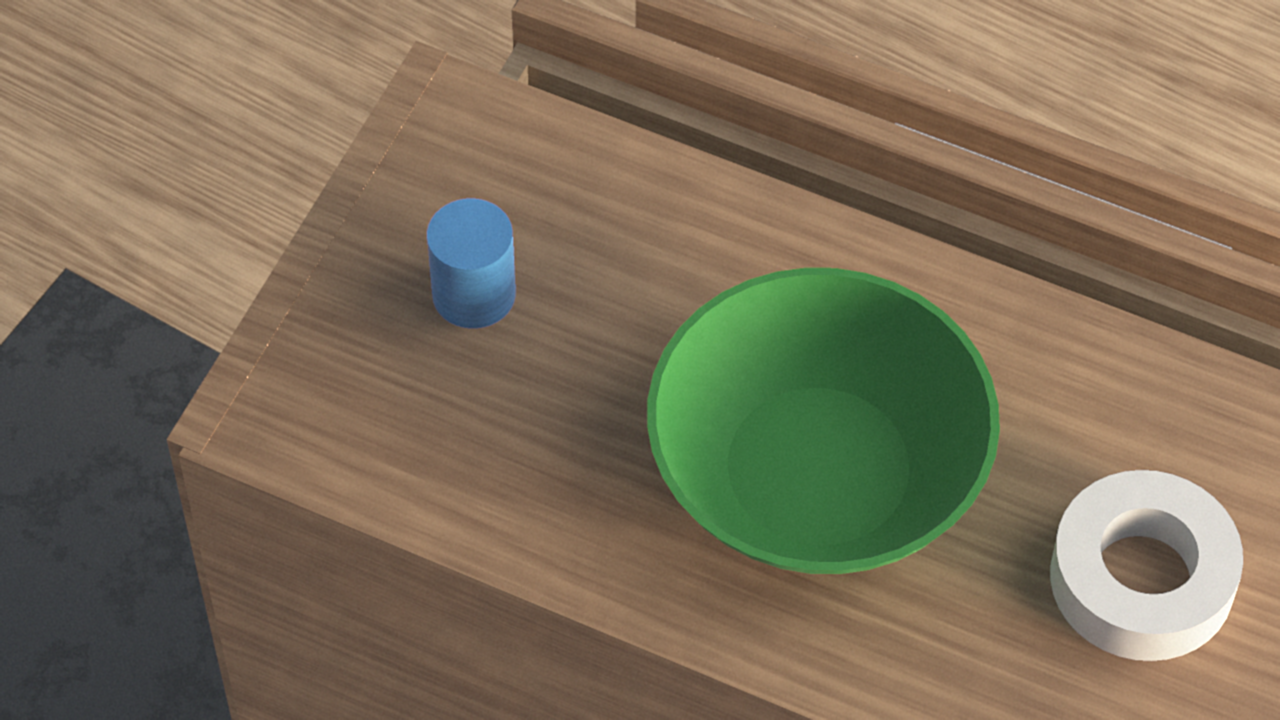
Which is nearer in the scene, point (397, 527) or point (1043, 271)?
point (397, 527)

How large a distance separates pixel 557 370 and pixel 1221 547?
0.762 ft

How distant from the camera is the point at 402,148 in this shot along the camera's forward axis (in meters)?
1.193

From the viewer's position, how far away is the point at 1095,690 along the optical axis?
108.1cm

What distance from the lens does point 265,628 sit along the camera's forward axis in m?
1.215

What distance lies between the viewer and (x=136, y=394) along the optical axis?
1871 mm

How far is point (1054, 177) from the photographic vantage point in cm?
137.5

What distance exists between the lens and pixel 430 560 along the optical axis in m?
1.105

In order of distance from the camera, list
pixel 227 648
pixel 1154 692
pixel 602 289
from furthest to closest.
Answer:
pixel 227 648
pixel 602 289
pixel 1154 692

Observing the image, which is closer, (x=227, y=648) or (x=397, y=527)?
(x=397, y=527)

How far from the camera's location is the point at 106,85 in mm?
2982

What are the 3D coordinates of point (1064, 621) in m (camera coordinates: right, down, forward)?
(0.139, 0.086, 1.094)

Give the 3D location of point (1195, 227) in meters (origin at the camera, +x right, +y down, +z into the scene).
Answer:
(0.226, -0.054, 1.360)

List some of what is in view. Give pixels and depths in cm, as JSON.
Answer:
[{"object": "bowl", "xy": [823, 420], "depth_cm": 112.9}]

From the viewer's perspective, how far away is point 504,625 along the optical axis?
1.121 meters

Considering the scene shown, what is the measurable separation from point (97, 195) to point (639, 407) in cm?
185.1

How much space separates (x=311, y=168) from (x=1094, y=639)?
1917 millimetres

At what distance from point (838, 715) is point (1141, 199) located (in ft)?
1.198
